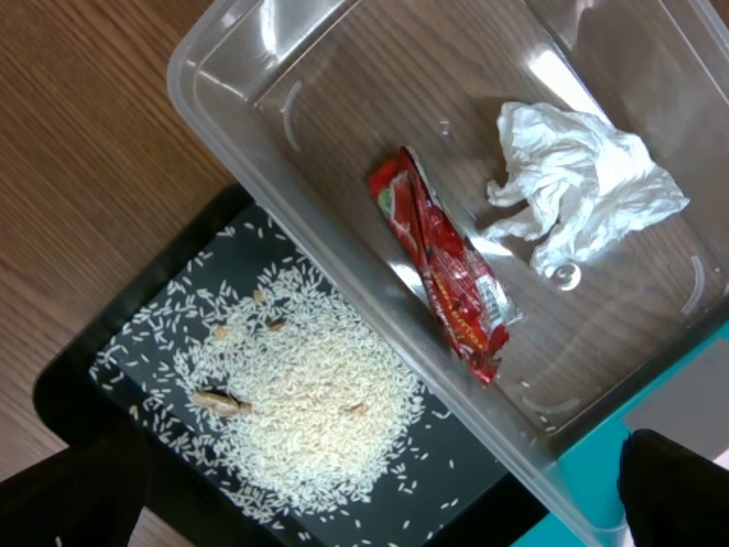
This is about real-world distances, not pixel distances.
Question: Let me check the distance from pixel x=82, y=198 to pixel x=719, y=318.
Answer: About 40.5 cm

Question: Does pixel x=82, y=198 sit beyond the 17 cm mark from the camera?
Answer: Yes

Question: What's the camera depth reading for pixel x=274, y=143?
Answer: About 28.7 cm

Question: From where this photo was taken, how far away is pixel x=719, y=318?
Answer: About 31.1 cm

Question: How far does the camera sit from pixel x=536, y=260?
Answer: About 27.2 cm

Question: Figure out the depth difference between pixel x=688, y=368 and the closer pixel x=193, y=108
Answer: About 10.1 cm

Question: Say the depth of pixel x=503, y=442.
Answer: About 23.0 cm

